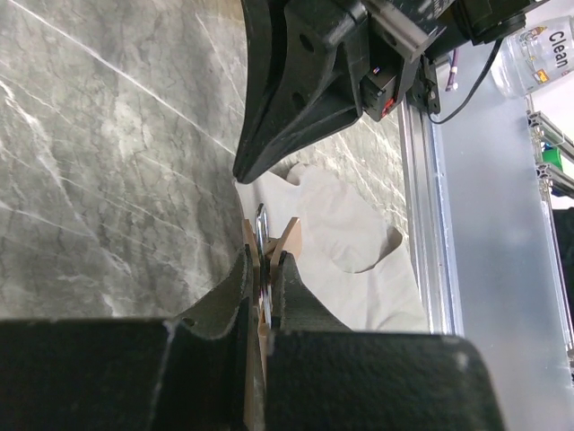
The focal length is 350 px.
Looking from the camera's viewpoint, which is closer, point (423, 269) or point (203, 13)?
point (203, 13)

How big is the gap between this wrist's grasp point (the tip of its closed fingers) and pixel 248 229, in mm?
22

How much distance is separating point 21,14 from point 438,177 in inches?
17.49

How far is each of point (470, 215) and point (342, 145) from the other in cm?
26.9

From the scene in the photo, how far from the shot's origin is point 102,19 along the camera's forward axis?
224 mm

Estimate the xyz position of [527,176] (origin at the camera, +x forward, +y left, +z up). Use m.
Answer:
(0.707, -0.492, 0.084)

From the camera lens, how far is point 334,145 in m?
0.35

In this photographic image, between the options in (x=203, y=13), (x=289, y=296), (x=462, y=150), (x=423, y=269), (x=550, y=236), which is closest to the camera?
(x=289, y=296)

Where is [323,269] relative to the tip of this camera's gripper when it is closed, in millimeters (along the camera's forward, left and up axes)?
(157, -39, -28)

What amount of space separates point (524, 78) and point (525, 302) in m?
0.41

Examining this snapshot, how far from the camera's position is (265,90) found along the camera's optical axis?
0.523 feet

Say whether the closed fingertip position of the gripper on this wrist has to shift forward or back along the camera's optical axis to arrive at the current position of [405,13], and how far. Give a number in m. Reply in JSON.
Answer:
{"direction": "back", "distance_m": 0.042}

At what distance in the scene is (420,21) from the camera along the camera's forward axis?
107 mm

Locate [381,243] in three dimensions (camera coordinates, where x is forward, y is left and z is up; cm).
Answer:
(36.8, -10.0, -2.7)

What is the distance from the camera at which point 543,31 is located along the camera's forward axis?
0.60 m

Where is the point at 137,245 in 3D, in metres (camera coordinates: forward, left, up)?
(0.215, 0.091, -0.017)

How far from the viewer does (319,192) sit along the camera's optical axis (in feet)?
1.06

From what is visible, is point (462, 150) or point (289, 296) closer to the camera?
point (289, 296)

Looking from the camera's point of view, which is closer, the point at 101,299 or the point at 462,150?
the point at 101,299

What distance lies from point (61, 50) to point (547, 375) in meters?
0.79

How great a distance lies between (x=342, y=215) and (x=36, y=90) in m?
0.25

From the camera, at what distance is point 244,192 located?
26.3 cm

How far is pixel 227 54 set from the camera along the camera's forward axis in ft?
0.93

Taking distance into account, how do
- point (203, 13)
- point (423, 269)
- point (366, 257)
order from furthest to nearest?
point (423, 269), point (366, 257), point (203, 13)

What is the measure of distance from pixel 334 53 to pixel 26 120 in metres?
0.17

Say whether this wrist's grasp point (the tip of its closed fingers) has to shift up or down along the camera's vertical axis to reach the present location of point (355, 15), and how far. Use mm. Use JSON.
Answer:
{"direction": "up", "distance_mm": 80}

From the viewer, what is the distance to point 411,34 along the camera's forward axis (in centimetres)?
10.8
